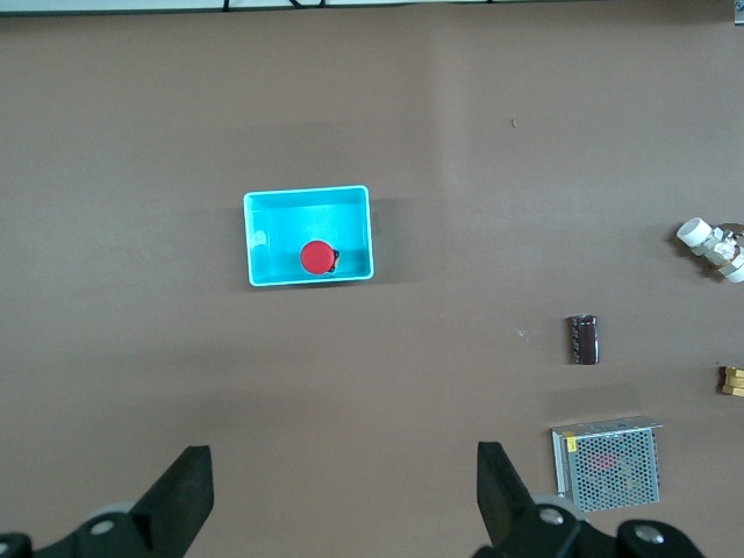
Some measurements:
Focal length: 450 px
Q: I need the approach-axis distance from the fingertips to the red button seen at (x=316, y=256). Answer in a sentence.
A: Depth-wise, along the approach, the red button seen at (x=316, y=256) lies in front of the fingers by 349 millimeters.
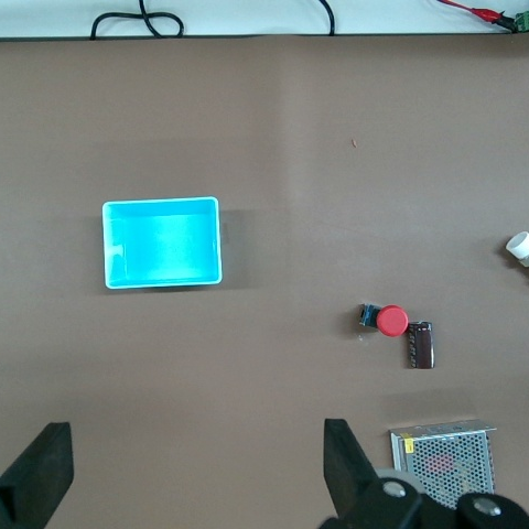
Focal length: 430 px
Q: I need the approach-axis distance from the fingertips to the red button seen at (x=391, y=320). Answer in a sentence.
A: Depth-wise, along the approach, the red button seen at (x=391, y=320) lies in front of the fingers by 352 millimeters.
